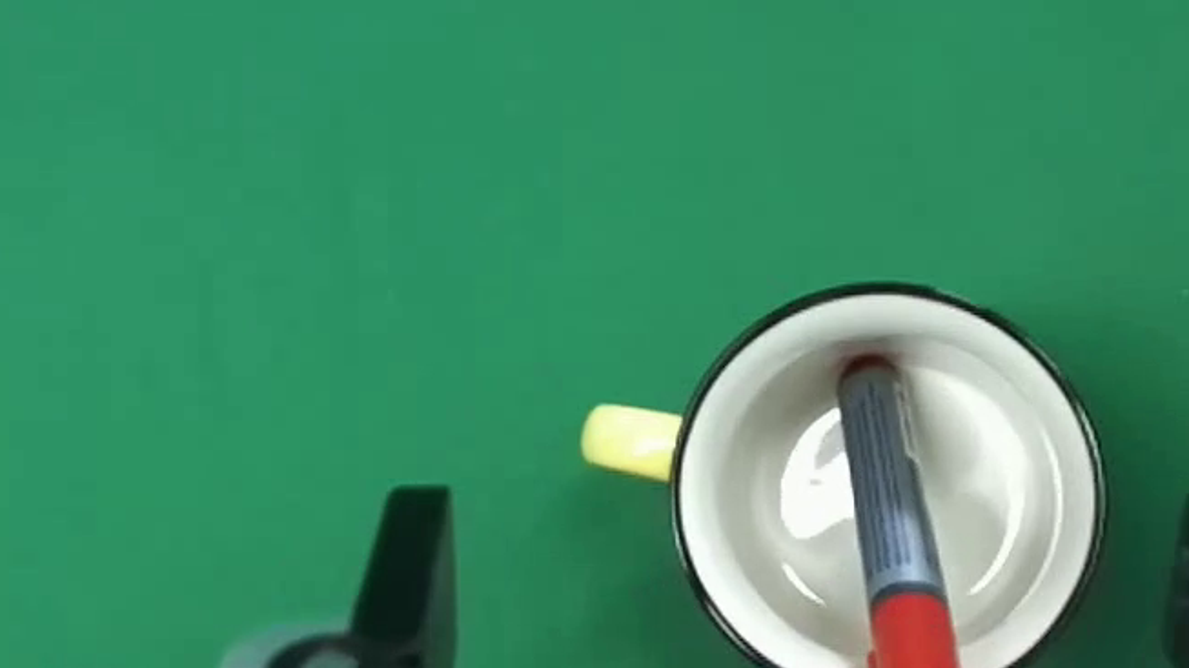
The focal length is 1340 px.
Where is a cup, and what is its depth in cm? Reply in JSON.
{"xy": [745, 455], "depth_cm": 34.7}
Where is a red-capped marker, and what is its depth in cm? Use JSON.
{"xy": [914, 647], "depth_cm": 28.1}
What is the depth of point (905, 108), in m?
0.389
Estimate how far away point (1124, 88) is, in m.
0.373
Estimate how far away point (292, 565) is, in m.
0.429
